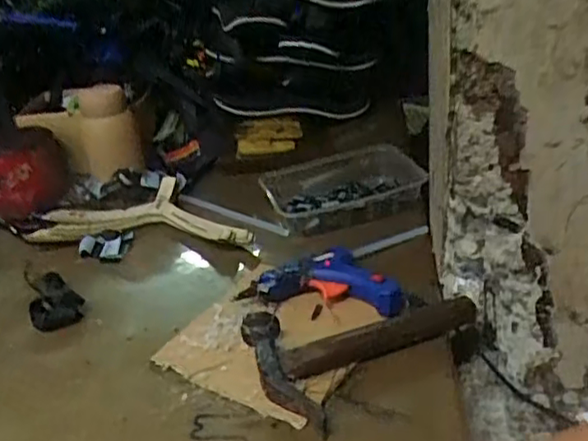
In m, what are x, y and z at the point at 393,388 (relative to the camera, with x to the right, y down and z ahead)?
(0.074, 0.126, 0.492)

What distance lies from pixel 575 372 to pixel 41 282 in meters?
0.505

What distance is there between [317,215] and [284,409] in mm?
285

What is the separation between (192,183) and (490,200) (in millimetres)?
521

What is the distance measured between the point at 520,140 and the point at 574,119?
3.6cm

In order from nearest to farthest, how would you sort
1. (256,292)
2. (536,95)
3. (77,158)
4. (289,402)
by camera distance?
1. (536,95)
2. (289,402)
3. (256,292)
4. (77,158)

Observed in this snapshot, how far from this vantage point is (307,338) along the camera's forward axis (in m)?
0.566

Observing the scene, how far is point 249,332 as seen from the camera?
21.25 inches

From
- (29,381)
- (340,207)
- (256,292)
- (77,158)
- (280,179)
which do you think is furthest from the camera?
(77,158)

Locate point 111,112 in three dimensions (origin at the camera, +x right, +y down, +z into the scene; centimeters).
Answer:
(-23.4, -13.8, 83.1)

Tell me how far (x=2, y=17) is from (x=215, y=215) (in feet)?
1.774

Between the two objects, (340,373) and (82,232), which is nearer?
(340,373)

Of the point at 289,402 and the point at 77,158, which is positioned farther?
the point at 77,158

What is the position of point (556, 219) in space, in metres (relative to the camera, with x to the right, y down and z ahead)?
(0.183, -0.001, 0.464)

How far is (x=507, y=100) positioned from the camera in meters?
0.442

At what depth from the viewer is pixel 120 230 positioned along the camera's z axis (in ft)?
2.495

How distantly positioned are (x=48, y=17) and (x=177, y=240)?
488mm

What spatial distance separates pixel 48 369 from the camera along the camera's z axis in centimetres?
55.7

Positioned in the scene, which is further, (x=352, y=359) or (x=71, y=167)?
(x=71, y=167)

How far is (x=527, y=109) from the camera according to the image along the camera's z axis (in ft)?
1.432

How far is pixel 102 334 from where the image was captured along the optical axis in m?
0.590

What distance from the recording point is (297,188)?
2.746ft

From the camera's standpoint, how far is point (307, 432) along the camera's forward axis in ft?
1.513
